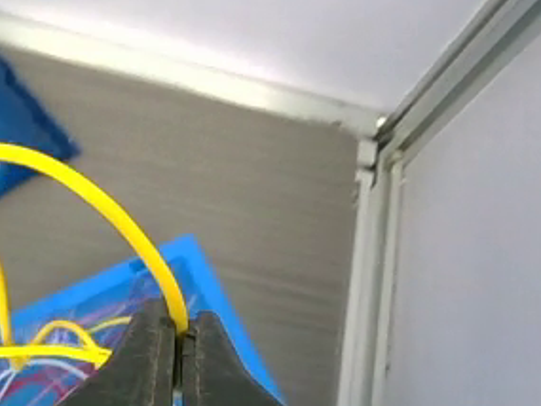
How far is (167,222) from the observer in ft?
1.85

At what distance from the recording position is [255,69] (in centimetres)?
63.8

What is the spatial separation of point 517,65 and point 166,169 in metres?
0.26

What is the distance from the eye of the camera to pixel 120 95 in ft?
1.96

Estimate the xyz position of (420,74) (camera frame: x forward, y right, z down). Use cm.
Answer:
(62.8, 12.1, -10.4)

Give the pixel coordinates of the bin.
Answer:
(243,346)

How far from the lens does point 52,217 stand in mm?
541

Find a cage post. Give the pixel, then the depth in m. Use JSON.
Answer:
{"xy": [380, 253], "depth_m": 0.631}

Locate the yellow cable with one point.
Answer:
[80,186]

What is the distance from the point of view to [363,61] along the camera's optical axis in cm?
62.1

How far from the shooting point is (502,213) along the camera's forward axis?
1.627ft

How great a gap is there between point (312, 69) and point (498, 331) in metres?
0.28

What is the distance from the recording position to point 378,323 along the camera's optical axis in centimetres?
60.7

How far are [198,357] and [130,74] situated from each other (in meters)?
0.53

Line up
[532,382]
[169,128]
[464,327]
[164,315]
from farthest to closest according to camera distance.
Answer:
[169,128]
[464,327]
[532,382]
[164,315]

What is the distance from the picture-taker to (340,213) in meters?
0.61

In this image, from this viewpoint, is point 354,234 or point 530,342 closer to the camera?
point 530,342

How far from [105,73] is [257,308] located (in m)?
0.23

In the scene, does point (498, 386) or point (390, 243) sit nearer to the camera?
point (498, 386)

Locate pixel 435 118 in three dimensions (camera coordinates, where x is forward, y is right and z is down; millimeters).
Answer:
(627, 133, -68)
